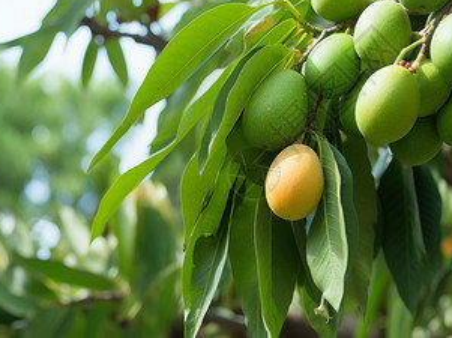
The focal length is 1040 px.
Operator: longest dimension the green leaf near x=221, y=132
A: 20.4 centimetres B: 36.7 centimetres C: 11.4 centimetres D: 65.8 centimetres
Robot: A: 20.4 centimetres
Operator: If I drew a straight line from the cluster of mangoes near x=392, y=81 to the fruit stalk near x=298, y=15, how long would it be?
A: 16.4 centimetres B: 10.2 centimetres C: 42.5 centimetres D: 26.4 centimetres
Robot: A: 16.4 centimetres
